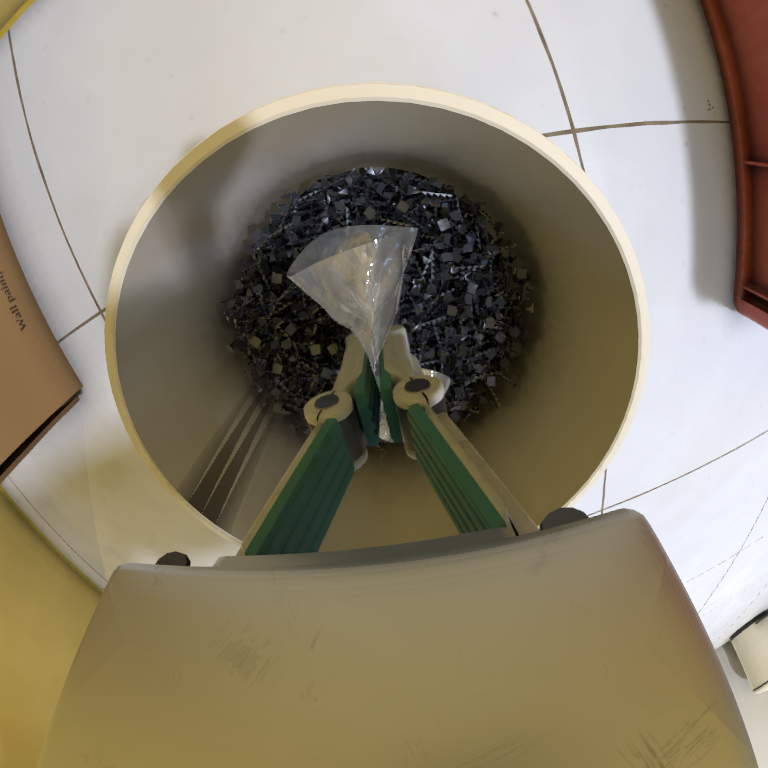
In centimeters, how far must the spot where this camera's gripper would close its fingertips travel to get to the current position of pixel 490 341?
9.7

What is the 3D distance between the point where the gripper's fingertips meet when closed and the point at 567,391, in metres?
0.092

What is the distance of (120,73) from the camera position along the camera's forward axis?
170mm

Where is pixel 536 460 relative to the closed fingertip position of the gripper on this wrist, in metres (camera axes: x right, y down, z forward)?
(0.079, 0.047, 0.010)

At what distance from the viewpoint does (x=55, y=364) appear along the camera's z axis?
27.0 cm

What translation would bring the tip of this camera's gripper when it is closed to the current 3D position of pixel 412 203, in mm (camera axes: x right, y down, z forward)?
(16, -81, 2)

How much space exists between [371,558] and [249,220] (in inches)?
7.30

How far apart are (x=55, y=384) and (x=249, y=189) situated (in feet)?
0.953

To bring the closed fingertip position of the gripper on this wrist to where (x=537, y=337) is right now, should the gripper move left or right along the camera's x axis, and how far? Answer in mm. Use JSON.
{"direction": "right", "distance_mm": 89}

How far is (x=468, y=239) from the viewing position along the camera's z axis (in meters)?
0.180

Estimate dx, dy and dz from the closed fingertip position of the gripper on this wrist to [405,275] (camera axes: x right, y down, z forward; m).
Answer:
(0.013, -0.046, 0.013)

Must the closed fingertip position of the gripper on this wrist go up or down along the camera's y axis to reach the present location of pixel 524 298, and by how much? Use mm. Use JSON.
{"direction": "up", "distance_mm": 38}

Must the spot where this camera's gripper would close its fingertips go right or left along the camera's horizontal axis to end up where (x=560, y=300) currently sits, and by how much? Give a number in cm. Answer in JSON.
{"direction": "right", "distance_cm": 8.8}

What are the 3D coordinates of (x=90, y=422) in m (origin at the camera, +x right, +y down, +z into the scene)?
(-0.313, 0.041, 0.324)

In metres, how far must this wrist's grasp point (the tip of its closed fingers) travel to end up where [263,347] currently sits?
0.078

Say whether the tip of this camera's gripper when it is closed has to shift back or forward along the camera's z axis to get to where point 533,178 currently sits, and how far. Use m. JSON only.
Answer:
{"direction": "back", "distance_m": 0.063}

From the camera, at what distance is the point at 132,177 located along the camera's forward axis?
21.4 cm

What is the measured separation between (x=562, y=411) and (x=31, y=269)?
0.440m

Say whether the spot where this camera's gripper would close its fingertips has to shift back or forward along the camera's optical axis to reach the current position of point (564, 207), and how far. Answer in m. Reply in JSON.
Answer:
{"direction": "back", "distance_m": 0.061}

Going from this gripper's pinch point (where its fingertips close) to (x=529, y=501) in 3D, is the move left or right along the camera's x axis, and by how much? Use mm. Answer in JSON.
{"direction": "right", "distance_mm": 73}
